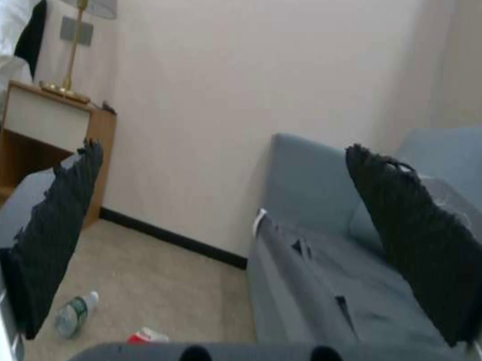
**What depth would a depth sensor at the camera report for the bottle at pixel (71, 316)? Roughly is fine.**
761 millimeters

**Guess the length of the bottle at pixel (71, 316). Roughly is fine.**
147 millimeters

